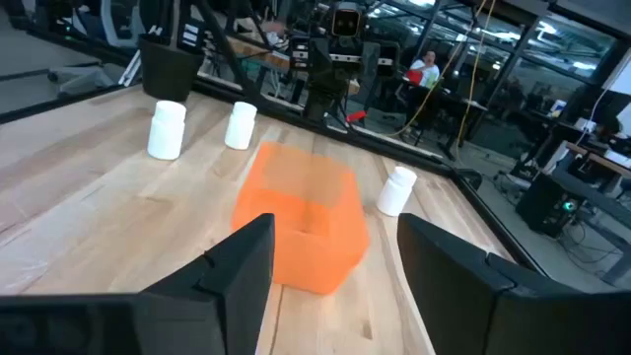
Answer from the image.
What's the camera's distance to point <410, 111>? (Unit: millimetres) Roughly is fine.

3780 mm

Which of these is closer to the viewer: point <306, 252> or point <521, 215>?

Point <306, 252>

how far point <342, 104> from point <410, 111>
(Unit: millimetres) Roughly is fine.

3307 mm

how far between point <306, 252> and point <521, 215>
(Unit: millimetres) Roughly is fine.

3325 mm

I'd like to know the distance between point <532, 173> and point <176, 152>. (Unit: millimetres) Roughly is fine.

3985 mm

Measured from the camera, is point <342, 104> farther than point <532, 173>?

No

